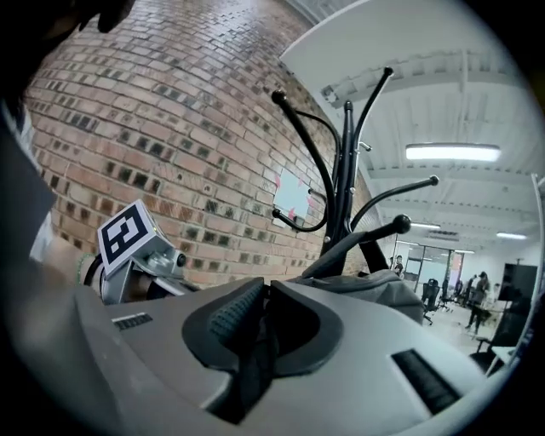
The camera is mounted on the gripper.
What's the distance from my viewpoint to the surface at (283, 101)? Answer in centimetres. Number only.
14.6

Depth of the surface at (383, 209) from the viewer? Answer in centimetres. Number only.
277.4

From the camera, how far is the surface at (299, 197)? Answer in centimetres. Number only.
78.5

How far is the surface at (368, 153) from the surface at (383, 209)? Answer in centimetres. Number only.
199.4

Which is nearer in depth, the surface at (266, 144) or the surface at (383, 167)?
surface at (266, 144)

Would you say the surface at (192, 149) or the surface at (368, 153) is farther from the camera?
surface at (368, 153)

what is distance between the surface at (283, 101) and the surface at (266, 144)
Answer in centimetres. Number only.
51.4

